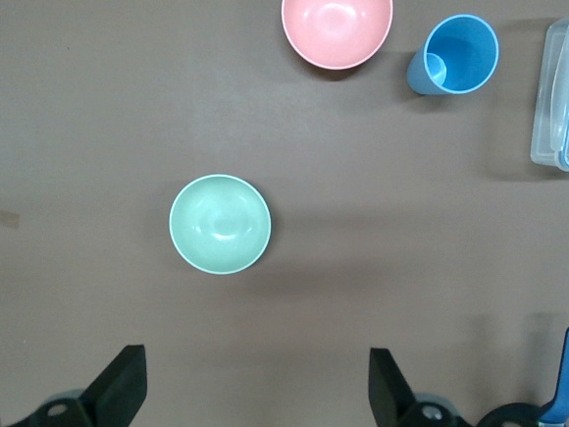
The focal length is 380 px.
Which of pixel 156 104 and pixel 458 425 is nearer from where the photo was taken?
pixel 458 425

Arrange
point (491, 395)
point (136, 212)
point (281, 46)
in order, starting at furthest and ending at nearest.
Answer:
point (491, 395)
point (136, 212)
point (281, 46)

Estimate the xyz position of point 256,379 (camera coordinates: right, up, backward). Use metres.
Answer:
(-0.044, -0.262, -0.594)

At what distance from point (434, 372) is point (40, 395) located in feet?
2.06

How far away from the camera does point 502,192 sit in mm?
545

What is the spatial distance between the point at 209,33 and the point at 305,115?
0.17 m

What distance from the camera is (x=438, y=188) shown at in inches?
21.44

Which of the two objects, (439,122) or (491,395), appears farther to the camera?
(491,395)

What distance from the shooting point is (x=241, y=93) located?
52.6 cm

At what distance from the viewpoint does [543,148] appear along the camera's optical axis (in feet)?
1.68

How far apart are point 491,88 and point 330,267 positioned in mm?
337

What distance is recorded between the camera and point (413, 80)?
0.49m

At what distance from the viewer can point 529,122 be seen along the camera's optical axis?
529 mm

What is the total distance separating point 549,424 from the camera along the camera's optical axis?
53.2 centimetres

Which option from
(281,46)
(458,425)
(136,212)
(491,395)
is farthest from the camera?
(491,395)

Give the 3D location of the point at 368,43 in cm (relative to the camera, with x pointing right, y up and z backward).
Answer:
(10.6, 21.5, -48.1)

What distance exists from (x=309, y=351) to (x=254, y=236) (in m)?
0.20

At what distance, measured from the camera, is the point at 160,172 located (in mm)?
545

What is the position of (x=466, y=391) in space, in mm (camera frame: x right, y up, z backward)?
(290, -283, -594)

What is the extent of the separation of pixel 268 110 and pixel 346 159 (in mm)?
130

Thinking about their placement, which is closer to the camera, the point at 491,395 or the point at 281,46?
the point at 281,46

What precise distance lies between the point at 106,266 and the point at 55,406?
0.51 meters

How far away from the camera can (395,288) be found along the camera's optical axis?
0.57 m
